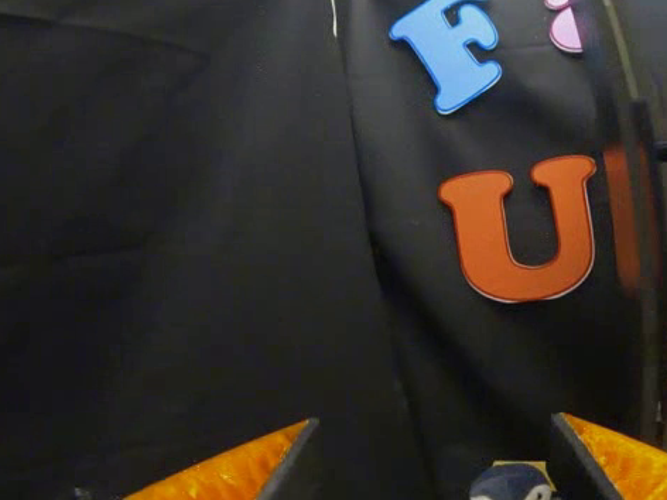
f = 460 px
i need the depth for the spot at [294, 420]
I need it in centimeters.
84.6 cm

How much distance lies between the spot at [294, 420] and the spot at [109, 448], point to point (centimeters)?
38.0 cm

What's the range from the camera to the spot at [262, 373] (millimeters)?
810 mm

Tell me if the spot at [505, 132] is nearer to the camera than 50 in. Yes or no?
Yes

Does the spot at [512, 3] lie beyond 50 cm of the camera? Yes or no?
Yes

